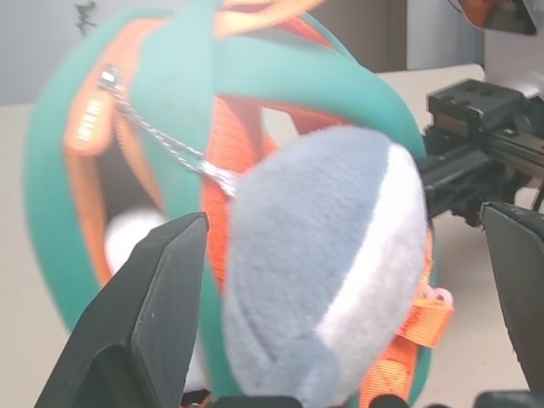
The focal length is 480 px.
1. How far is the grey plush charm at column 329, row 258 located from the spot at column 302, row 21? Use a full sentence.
The distance of the grey plush charm at column 329, row 258 from the spot at column 302, row 21 is about 4.8 inches.
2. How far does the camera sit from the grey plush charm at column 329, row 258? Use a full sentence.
The camera is separated from the grey plush charm at column 329, row 258 by 4.8 inches.
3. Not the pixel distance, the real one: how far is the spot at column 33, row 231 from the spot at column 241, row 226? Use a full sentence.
The actual distance between the spot at column 33, row 231 and the spot at column 241, row 226 is close to 3.6 inches.
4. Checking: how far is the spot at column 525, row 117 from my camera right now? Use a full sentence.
The spot at column 525, row 117 sits 8.7 inches from the camera.
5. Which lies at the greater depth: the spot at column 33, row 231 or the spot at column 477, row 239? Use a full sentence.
In this photo, of the spot at column 33, row 231 and the spot at column 477, row 239, the more distant one is the spot at column 477, row 239.
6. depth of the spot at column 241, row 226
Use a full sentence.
Relative to the camera, the spot at column 241, row 226 sits at a depth of 5.6 inches.
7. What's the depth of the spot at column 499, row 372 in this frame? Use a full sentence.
The camera is separated from the spot at column 499, row 372 by 12.3 inches.
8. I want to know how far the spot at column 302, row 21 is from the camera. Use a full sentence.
The camera is separated from the spot at column 302, row 21 by 8.0 inches.
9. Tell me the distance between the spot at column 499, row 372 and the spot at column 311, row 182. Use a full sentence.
The real-world distance between the spot at column 499, row 372 and the spot at column 311, row 182 is approximately 10.2 inches.
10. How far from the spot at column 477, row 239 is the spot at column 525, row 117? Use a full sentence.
Going straight from the spot at column 525, row 117 to the spot at column 477, row 239 covers 8.4 inches.
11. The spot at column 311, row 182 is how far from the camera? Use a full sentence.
The camera is separated from the spot at column 311, row 182 by 5.1 inches.
